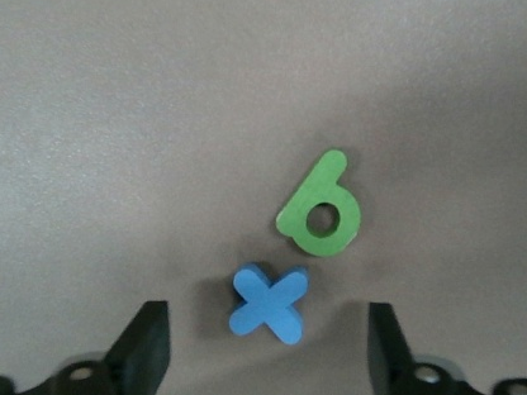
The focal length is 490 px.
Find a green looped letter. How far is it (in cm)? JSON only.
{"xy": [321, 189], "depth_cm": 15.6}
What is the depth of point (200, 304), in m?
0.167
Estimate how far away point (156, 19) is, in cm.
16.2
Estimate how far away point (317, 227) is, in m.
0.164
